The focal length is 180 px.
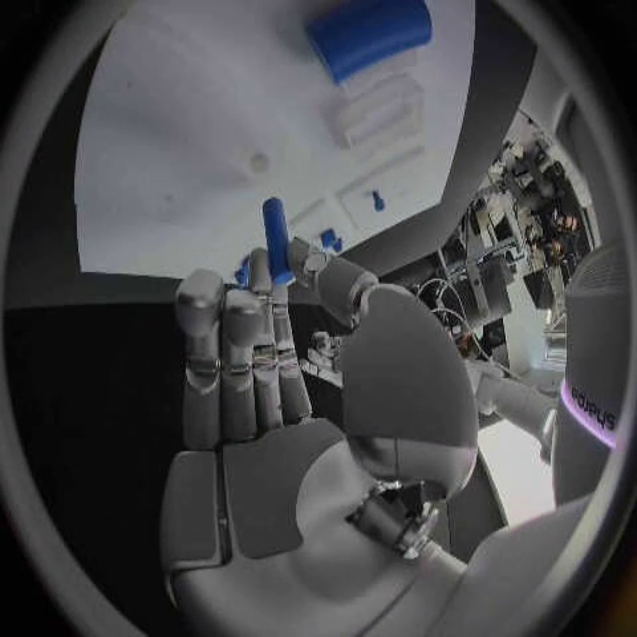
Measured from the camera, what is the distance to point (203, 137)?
0.257 ft

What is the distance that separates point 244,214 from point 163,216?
0.081m

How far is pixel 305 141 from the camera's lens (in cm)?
11.7

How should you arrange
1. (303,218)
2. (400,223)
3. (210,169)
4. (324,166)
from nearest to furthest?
(210,169), (324,166), (303,218), (400,223)

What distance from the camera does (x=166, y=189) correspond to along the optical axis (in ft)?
0.308

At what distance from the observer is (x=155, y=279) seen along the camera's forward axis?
0.194m

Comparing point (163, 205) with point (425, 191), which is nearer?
point (163, 205)

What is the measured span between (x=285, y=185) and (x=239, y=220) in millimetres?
59

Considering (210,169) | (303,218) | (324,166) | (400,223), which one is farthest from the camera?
(400,223)

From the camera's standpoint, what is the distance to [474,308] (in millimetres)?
940

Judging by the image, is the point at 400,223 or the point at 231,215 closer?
the point at 231,215

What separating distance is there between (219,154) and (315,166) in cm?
8.6

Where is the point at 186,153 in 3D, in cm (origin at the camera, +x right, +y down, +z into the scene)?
(-8.4, -8.7, 8.0)

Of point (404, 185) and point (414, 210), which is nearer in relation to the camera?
point (404, 185)

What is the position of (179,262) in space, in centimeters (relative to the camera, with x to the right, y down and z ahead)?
(-17.2, -5.7, 18.7)

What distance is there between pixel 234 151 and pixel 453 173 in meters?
0.293

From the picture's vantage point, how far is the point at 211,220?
15.2cm

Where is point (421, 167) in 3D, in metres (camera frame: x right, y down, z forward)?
(0.132, -0.147, 0.165)

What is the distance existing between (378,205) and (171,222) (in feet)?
0.732

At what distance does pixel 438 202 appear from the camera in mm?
255

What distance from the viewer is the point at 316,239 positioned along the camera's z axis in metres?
0.265

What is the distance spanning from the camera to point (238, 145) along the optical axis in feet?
0.318

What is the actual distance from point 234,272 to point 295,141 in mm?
206
